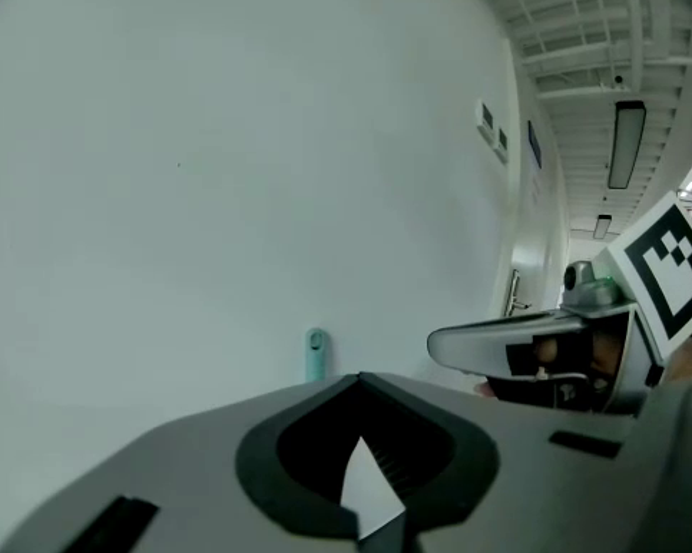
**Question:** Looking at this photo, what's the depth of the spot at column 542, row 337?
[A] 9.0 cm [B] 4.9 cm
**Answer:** [A]

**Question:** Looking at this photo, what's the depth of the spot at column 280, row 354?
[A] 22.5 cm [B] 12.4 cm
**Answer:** [A]

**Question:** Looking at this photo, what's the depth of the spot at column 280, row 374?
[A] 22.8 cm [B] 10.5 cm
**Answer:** [A]

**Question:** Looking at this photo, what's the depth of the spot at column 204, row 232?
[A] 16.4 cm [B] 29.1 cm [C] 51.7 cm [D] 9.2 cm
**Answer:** [A]

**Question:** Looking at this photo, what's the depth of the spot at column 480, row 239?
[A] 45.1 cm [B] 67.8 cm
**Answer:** [A]

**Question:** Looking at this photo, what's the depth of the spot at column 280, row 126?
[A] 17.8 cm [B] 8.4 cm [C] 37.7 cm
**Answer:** [A]

